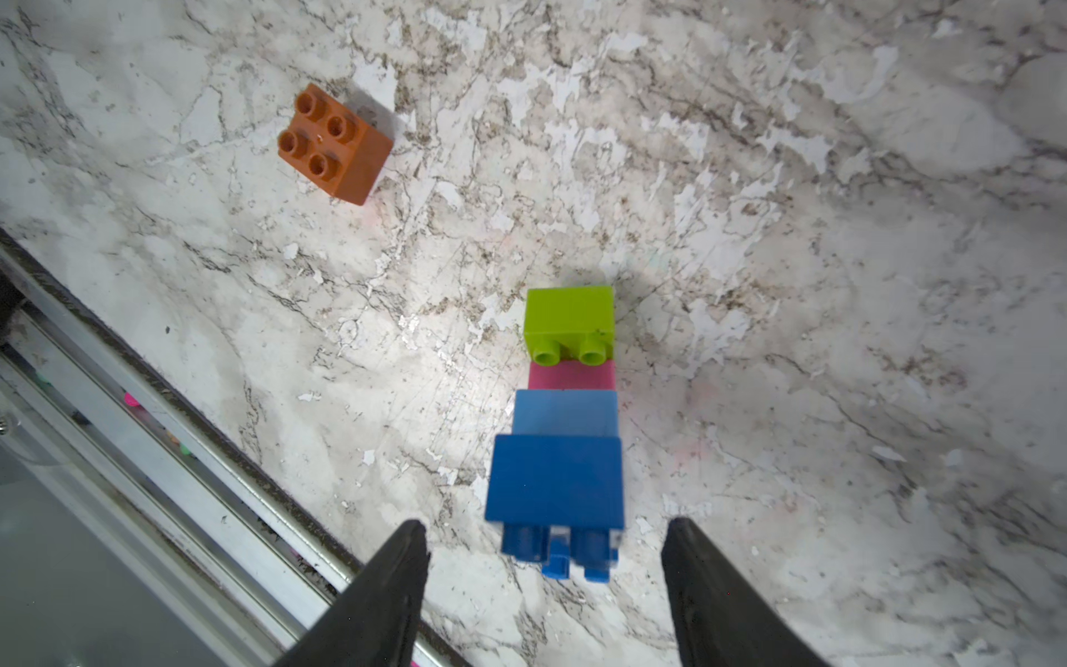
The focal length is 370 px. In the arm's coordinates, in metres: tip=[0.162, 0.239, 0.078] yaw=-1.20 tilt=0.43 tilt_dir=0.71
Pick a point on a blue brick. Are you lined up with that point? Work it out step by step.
Blue brick: at (576, 411)
Spot straight below the gripper: (538, 544)
Gap right in the image ≈ 0.008 m
Gap up in the image ≈ 0.028 m
Image right, in the arm's axes = (cos(yaw), sin(yaw)) = (cos(-1.20), sin(-1.20)) = (0.362, -0.932)
Image up, in the arm's axes = (-sin(yaw), cos(yaw)) = (0.932, 0.362)
Move = gap right × image right + gap up × image up = 0.008 × (0.362, -0.932) + 0.028 × (0.932, 0.362) = (0.029, 0.003) m
New position = tip + move = (0.162, 0.239) + (0.029, 0.003) = (0.191, 0.242) m
Distance to move = √(0.029² + 0.003²) = 0.029 m
Lined up (within 0.02 m)? 0.029 ≥ 0.02, so no
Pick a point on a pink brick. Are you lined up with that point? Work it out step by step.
Pink brick: at (564, 376)
Spot straight below the gripper: (538, 544)
Gap right in the image ≈ 0.002 m
Gap up in the image ≈ 0.033 m
Image right, in the arm's axes = (cos(yaw), sin(yaw)) = (cos(-1.20), sin(-1.20)) = (0.362, -0.932)
Image up, in the arm's axes = (-sin(yaw), cos(yaw)) = (0.932, 0.362)
Move = gap right × image right + gap up × image up = 0.002 × (0.362, -0.932) + 0.033 × (0.932, 0.362) = (0.031, 0.010) m
New position = tip + move = (0.162, 0.239) + (0.031, 0.010) = (0.193, 0.249) m
Distance to move = √(0.031² + 0.010²) = 0.033 m
Lined up (within 0.02 m)? 0.033 ≥ 0.02, so no
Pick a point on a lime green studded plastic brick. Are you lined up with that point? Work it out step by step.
Lime green studded plastic brick: at (568, 329)
Spot straight below the gripper: (538, 544)
Gap right in the image ≈ 0.004 m
Gap up in the image ≈ 0.049 m
Image right, in the arm's axes = (cos(yaw), sin(yaw)) = (cos(-1.20), sin(-1.20)) = (0.362, -0.932)
Image up, in the arm's axes = (-sin(yaw), cos(yaw)) = (0.932, 0.362)
Move = gap right × image right + gap up × image up = 0.004 × (0.362, -0.932) + 0.049 × (0.932, 0.362) = (0.047, 0.014) m
New position = tip + move = (0.162, 0.239) + (0.047, 0.014) = (0.209, 0.253) m
Distance to move = √(0.047² + 0.014²) = 0.049 m
Lined up (within 0.02 m)? 0.049 ≥ 0.02, so no
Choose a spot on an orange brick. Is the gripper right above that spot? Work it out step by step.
Orange brick: at (331, 144)
Spot straight below the gripper: (538, 544)
Gap right in the image ≈ -0.095 m
Gap up in the image ≈ 0.119 m
Image right, in the arm's axes = (cos(yaw), sin(yaw)) = (cos(-1.20), sin(-1.20)) = (0.362, -0.932)
Image up, in the arm's axes = (-sin(yaw), cos(yaw)) = (0.932, 0.362)
Move = gap right × image right + gap up × image up = -0.095 × (0.362, -0.932) + 0.119 × (0.932, 0.362) = (0.077, 0.132) m
New position = tip + move = (0.162, 0.239) + (0.077, 0.132) = (0.239, 0.371) m
Distance to move = √(0.077² + 0.132²) = 0.153 m
Lined up (within 0.02 m)? 0.153 ≥ 0.02, so no
